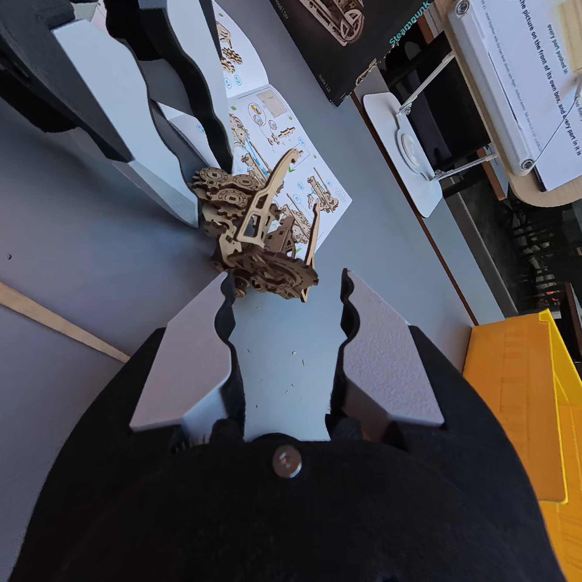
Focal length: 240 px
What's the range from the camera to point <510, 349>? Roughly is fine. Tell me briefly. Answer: The depth is 35 cm.
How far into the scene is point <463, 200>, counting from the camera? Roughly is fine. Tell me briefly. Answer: About 356 cm.
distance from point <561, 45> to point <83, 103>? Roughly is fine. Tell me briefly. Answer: Best guess: 46 cm.
